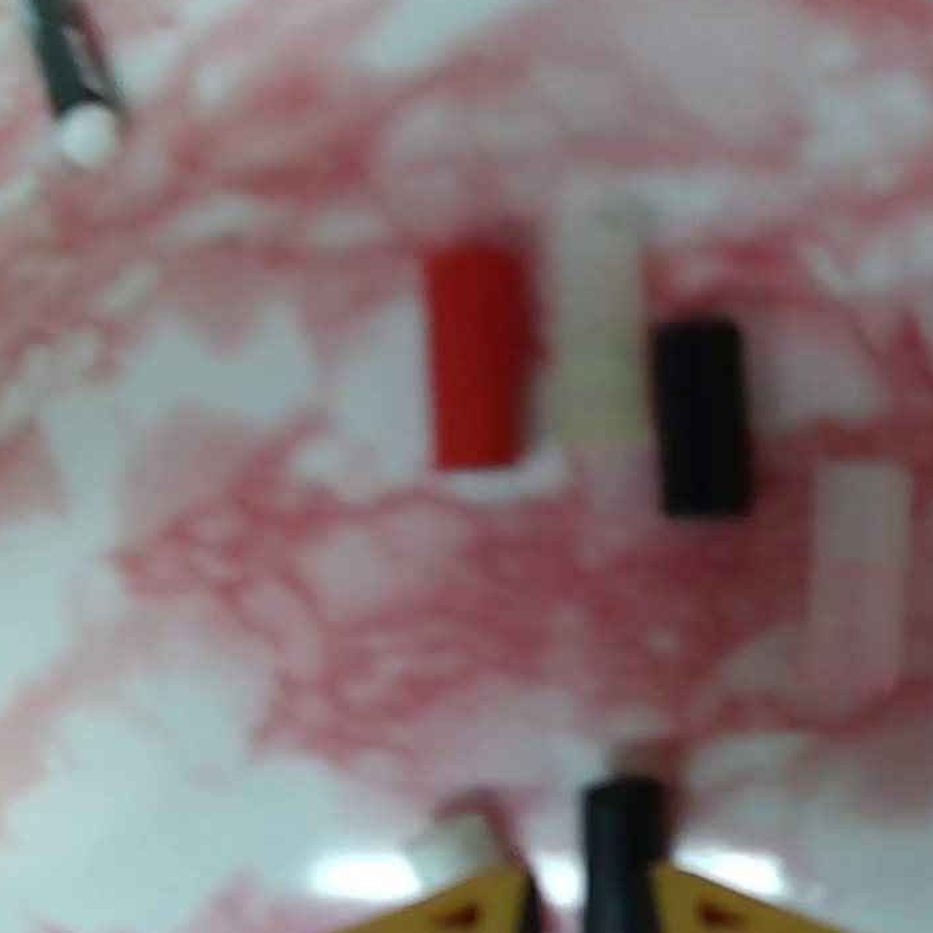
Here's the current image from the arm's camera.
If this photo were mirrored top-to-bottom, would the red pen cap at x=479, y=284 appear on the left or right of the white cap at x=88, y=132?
right
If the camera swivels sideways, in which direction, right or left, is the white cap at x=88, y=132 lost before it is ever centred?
right
